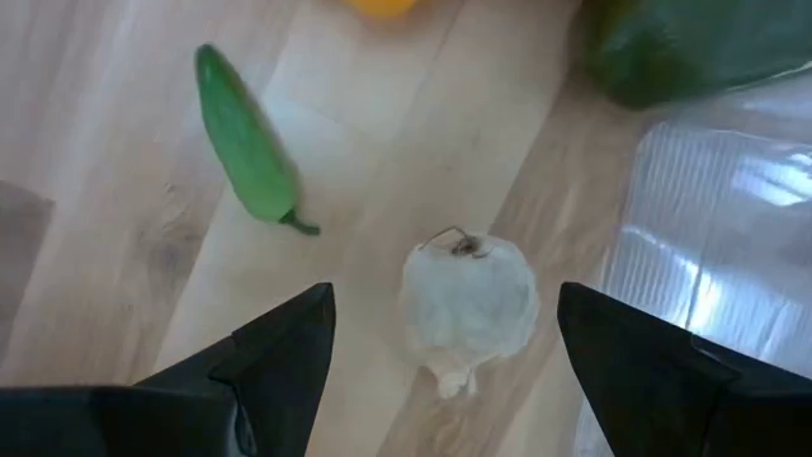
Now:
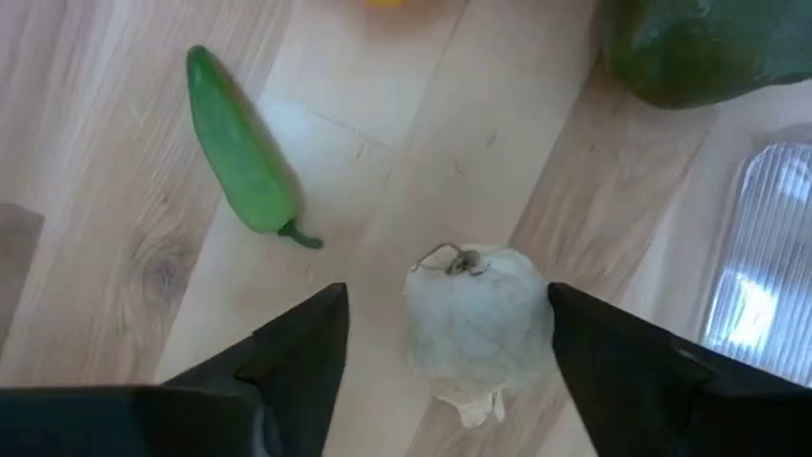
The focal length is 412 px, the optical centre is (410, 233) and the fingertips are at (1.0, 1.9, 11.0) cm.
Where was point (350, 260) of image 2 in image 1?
[345, 246]
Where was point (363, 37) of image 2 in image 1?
[359, 42]
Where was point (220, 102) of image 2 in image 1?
[228, 98]
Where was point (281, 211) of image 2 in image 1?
[283, 201]
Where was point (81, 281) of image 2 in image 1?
[89, 262]
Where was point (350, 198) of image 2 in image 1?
[346, 190]
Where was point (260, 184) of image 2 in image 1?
[265, 176]
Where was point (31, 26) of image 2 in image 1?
[41, 20]
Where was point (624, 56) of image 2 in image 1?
[595, 63]
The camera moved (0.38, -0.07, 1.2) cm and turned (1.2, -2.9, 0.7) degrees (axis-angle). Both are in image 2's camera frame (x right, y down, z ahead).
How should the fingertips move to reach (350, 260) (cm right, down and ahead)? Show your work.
Same point in image 1: (345, 246)
Lens distortion: small
With the camera's turn undone = (345, 246) rotated by (-1.2, 2.9, -0.7) degrees = (366, 255)
Shift in x = 366 - 350 = 16 px
Pixels from centre = 366 - 410 = -44 px
Depth = (focal length * move right - pixels from centre * move ahead) / shift = (412 * 0.38 - (-44) * 1.2) / 16 = (156.56 - (-52.8)) / 16 = 209.36 / 16 = 13.1 cm
Right of the camera = (x - centre x) * depth / focal length = (350 - 410) * 13.1 / 412 = -1.9 cm
Down from the camera = (y - centre y) * depth / focal length = (260 - 233) * 13.1 / 412 = 0.9 cm
Offset = (right, down, depth) - fingertips = (-1.9, 0.9, 13.1) - (1.0, 1.9, 11.0) = (-2.9, -1.0, 2.1) cm
Would the fingertips close on that exact spot? no
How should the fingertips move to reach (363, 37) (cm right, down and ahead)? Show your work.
Same point in image 1: (359, 42)
Lens distortion: small
With the camera's turn undone = (359, 42) rotated by (-1.2, 2.9, -0.7) degrees = (378, 54)
Shift in y = 54 - 37 = 17 px
Pixels from centre = 54 - 233 = -179 px
Depth = (focal length * move down - pixels from centre * move ahead) / shift = (412 * (-0.07) - (-179) * 1.2) / 17 = (-28.84 - (-214.8)) / 17 = 185.96 / 17 = 10.9 cm
Right of the camera = (x - centre x) * depth / focal length = (363 - 410) * 10.9 / 412 = -1.2 cm
Down from the camera = (y - centre y) * depth / focal length = (37 - 233) * 10.9 / 412 = -5.2 cm
Offset = (right, down, depth) - fingertips = (-1.2, -5.2, 10.9) - (1.0, 1.9, 11.0) = (-2.2, -7.1, -0.1) cm
Would the fingertips close on that exact spot? no
